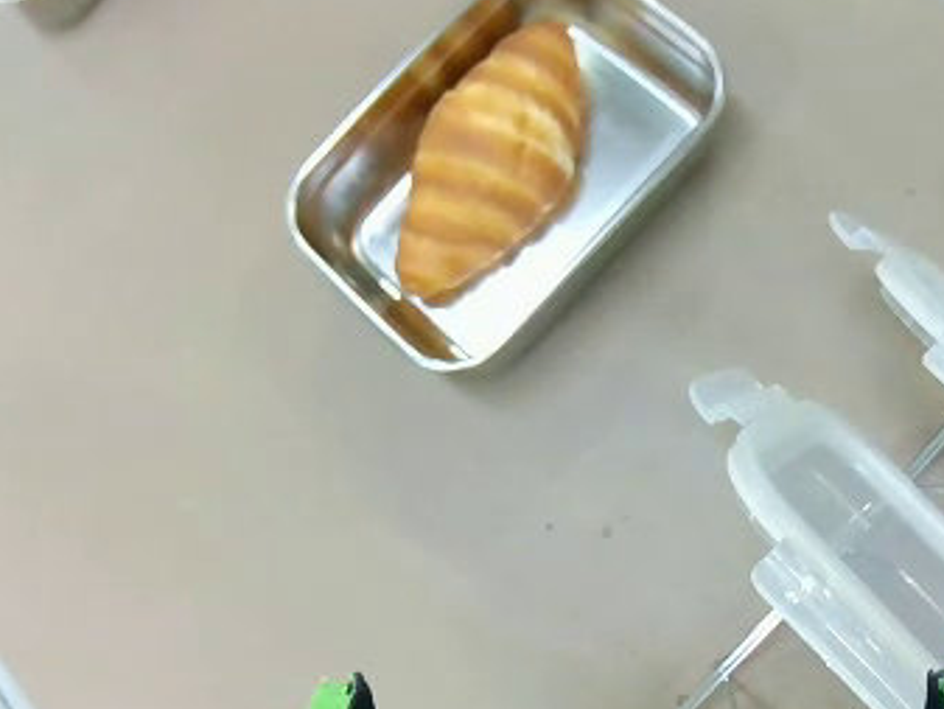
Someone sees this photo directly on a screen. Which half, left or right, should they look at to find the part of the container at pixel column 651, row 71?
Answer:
right
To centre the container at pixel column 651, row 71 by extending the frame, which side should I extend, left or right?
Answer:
right
